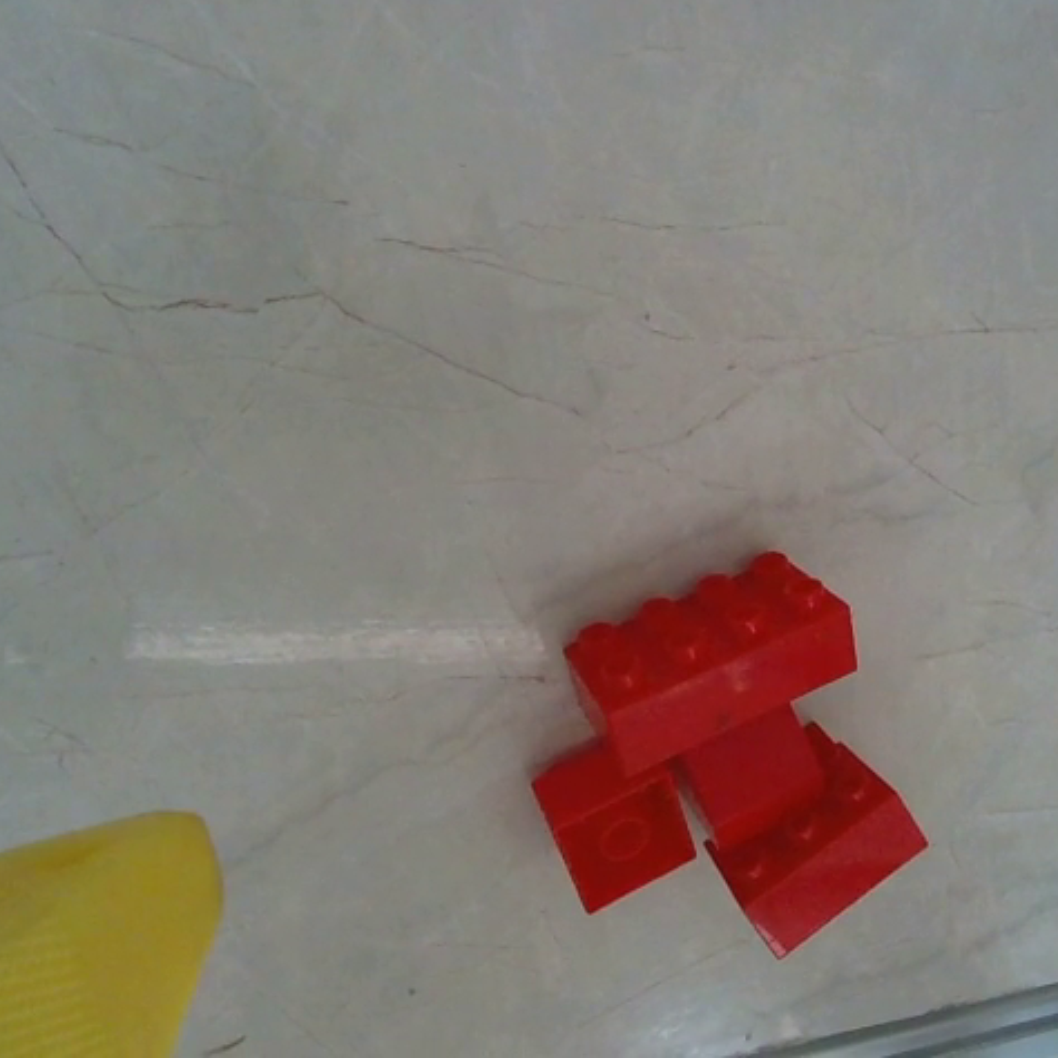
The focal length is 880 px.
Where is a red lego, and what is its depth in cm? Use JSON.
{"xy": [713, 657], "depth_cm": 20.0}
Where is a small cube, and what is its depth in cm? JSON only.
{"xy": [753, 773], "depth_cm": 22.0}
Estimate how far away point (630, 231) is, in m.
0.187
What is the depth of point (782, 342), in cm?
21.1
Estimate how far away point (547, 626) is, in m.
0.214
